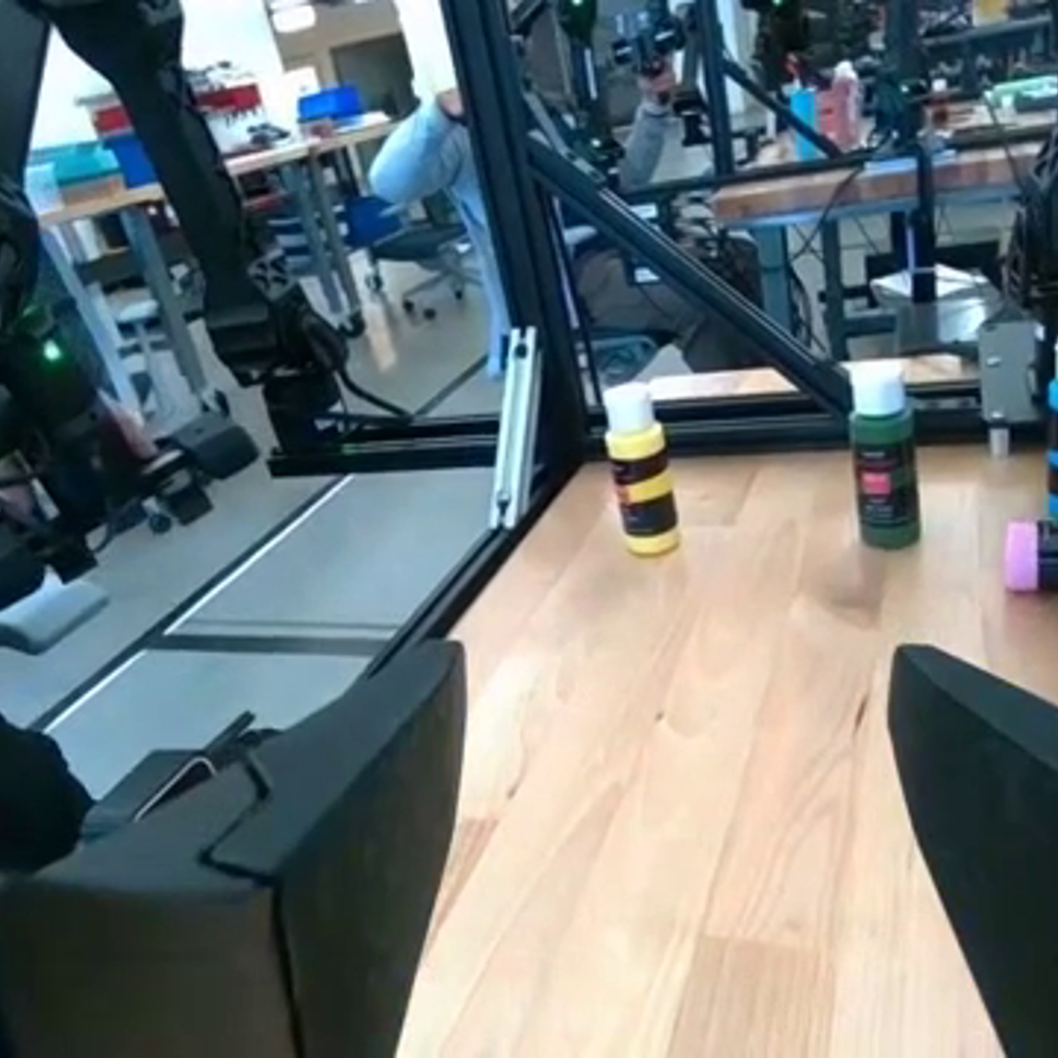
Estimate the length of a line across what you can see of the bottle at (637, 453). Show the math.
Actual span ≈ 10.2 cm
Edges: (624, 387), (658, 554)
Span in pixels = √((658 - 624)² + (554 - 387)²) = 170 px
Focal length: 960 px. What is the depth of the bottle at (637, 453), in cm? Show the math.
Distance from the camera = focal length × actual span / span in pixels = 960 × 10.2 / 170 = 57.6 cm
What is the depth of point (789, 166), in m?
1.89
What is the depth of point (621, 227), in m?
0.64
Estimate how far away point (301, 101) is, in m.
4.64
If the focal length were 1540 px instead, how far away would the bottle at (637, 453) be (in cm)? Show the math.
Distance from the camera = focal length × actual span / span in pixels = 1540 × 10.2 / 170 = 92.4 cm
